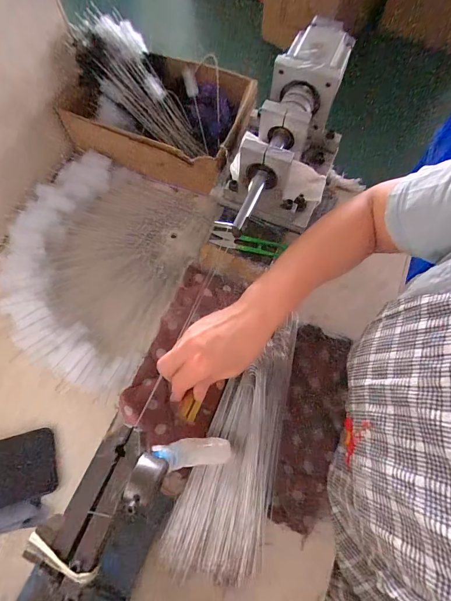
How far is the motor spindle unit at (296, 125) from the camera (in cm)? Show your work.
Edge pixels: (331, 19), (264, 221)
Physical size ≈ 28.7 cm
Apparent size = √((331 - 264)² + (221 - 19)²) = 213 px
Focal length ≈ 330 px
Distance = focal length · physical size / apparent size = 330 · 28.7 / 213 = 44.5 cm
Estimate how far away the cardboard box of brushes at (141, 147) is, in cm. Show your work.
Edge pixels: (67, 90), (237, 148)
Physical size ≈ 28.7 cm
Apparent size = √((237 - 67)² + (148 - 90)²) = 180 px
Distance = focal length · physical size / apparent size = 330 · 28.7 / 180 = 52.6 cm
